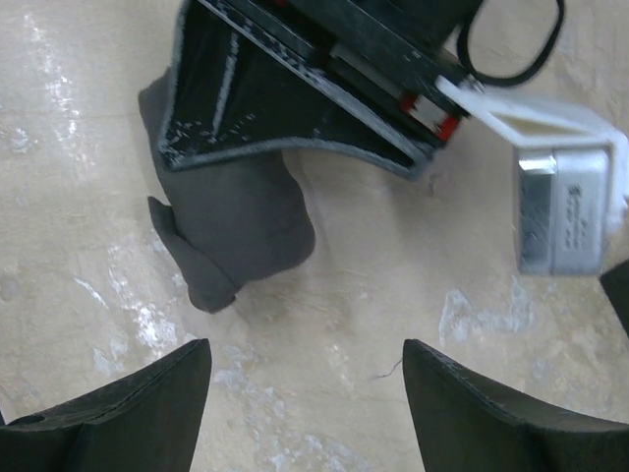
Checking: how far is the spot at pixel x=324, y=37 from the underwear at x=232, y=231?
87 mm
Checking: how far is the spot at pixel x=170, y=438 from the spot at pixel x=67, y=262?
157 mm
Checking: how far is the spot at pixel x=240, y=222 from the spot at pixel x=446, y=87?
100 mm
